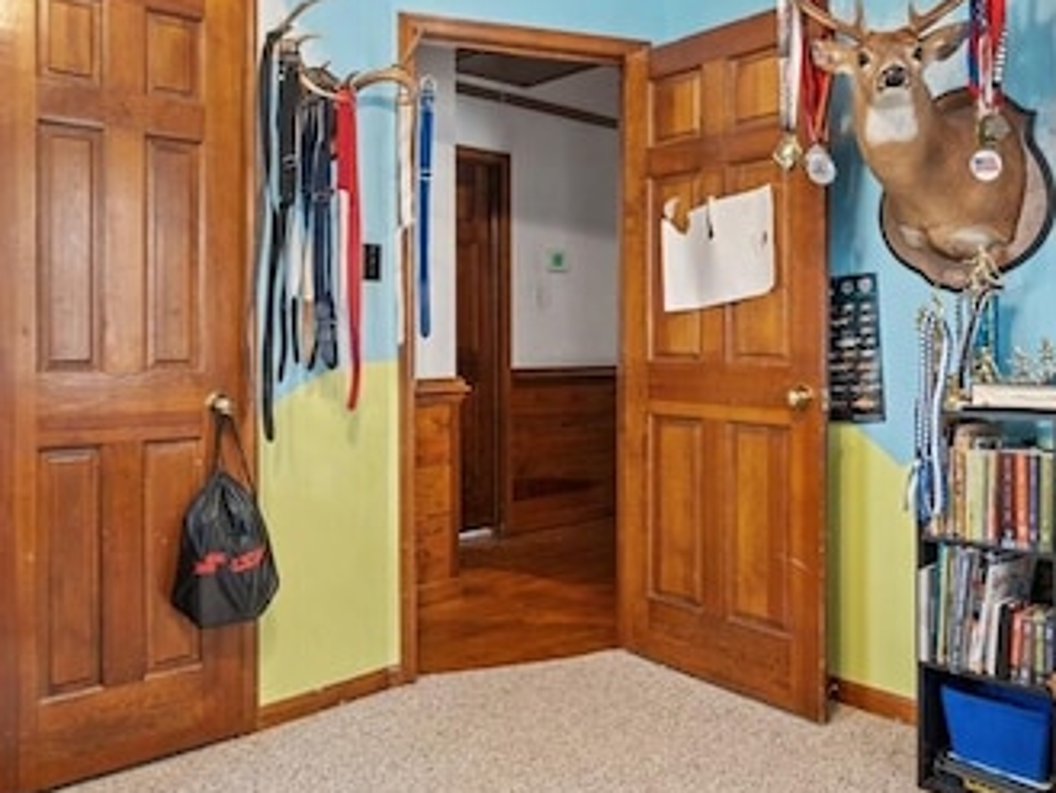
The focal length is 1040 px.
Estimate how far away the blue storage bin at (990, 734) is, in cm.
259.6
